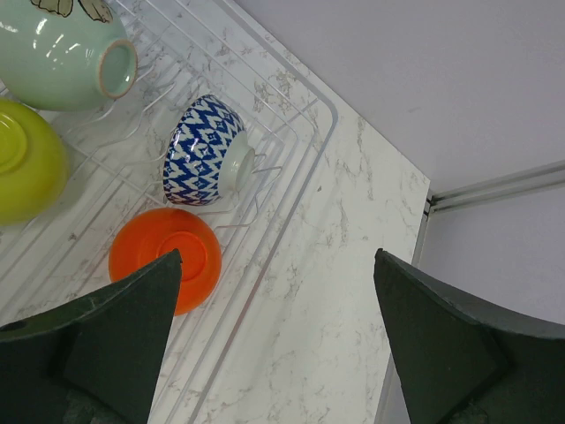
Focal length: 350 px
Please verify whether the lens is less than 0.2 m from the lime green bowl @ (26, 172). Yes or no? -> no
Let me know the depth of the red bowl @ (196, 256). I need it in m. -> 0.322 m
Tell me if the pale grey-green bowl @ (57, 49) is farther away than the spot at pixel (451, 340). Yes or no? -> yes
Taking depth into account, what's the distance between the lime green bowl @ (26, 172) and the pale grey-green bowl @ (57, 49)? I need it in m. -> 0.097 m
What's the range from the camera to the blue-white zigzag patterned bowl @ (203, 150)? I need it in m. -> 0.303 m
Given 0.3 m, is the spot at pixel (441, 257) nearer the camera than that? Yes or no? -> no
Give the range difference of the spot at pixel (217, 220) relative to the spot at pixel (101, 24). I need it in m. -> 0.151 m
